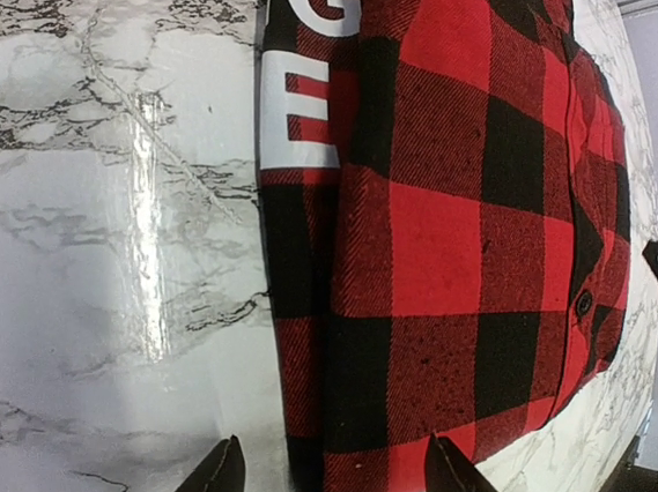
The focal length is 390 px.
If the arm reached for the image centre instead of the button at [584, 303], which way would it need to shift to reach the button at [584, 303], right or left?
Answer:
right
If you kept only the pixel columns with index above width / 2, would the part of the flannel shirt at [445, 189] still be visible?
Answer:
yes
